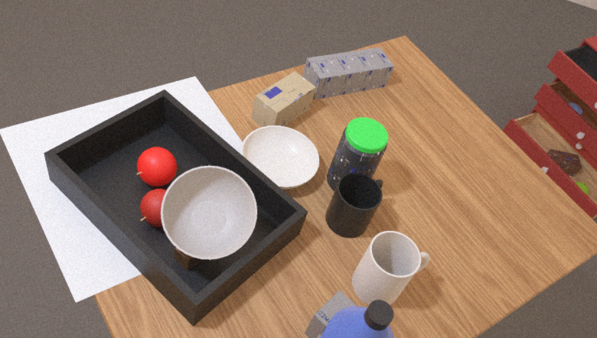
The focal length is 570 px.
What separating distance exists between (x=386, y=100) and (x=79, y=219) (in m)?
0.729

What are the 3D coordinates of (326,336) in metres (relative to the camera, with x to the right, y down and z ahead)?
(0.034, 0.203, 0.686)

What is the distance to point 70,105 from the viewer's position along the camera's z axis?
2.191 meters

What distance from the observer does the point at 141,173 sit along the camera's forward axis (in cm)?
101.1

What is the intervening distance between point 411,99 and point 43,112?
146.6 centimetres

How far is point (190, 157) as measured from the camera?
3.636ft

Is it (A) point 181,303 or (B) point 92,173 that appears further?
(B) point 92,173

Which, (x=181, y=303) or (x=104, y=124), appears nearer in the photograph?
(x=181, y=303)

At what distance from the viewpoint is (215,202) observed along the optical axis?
0.964 meters

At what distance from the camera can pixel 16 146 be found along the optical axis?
104.7 cm

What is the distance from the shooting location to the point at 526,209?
47.46 inches

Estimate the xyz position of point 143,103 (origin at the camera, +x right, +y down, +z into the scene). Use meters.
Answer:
(-0.294, -0.124, 1.074)

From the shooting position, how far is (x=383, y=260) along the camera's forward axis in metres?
1.028

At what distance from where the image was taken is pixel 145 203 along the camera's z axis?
37.74 inches

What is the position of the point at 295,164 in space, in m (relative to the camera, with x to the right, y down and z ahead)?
(-0.005, -0.009, 1.148)

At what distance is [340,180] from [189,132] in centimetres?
31.3

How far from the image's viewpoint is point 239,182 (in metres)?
0.935

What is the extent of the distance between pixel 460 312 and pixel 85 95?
175.0 centimetres

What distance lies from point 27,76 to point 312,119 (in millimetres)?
1507

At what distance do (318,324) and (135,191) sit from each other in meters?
0.412
